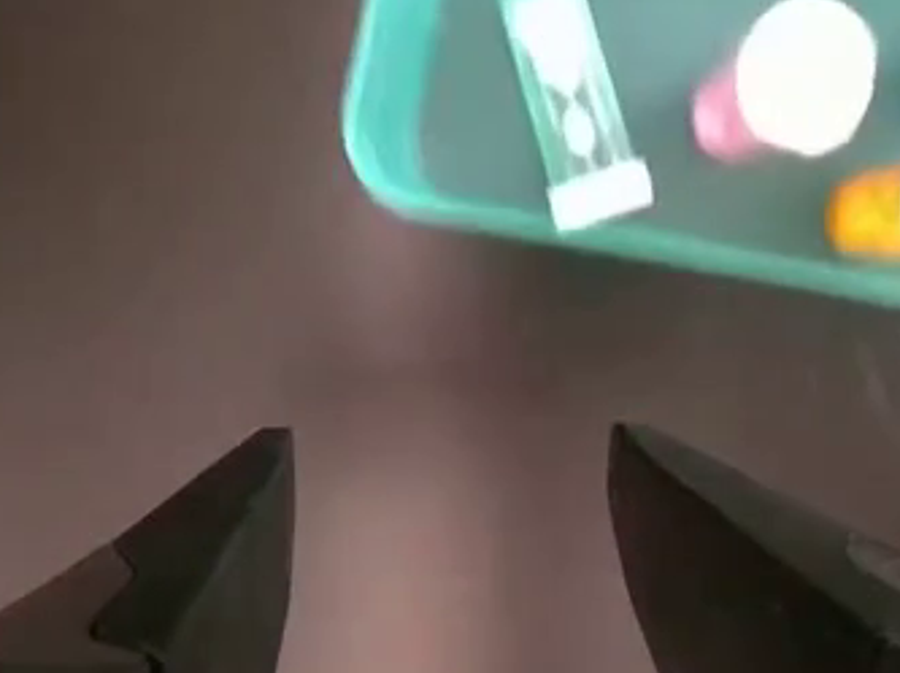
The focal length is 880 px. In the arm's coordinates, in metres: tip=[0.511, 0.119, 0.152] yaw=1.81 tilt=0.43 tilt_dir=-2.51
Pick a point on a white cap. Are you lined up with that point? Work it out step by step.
White cap: at (809, 47)
Spot straight below the gripper: (512, 407)
Offset right in the image ≈ 0.062 m
Offset up in the image ≈ 0.077 m
Image right, in the arm's axes = (cos(yaw), sin(yaw)) = (cos(1.81), sin(1.81)) = (-0.237, 0.972)
Image up, in the arm's axes = (-sin(yaw), cos(yaw)) = (-0.972, -0.237)
Move = offset right × image right + offset up × image up = 0.062 × (-0.237, 0.972) + 0.077 × (-0.972, -0.237) = (-0.090, 0.042) m
Goal = tip + move = (0.511, 0.119) + (-0.090, 0.042) = (0.421, 0.161) m
Distance to move = √((-0.090)² + 0.042²) = 0.099 m
Lined up (within 0.02 m)? 0.099 ≥ 0.02, so no
